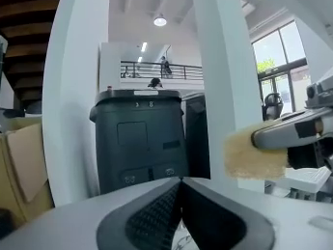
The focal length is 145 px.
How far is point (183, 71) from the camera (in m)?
6.542
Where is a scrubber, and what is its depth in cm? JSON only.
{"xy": [244, 153], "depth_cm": 18.2}
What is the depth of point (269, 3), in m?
4.532
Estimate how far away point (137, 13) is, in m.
5.219
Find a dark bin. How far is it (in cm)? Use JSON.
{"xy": [147, 139], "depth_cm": 78.8}
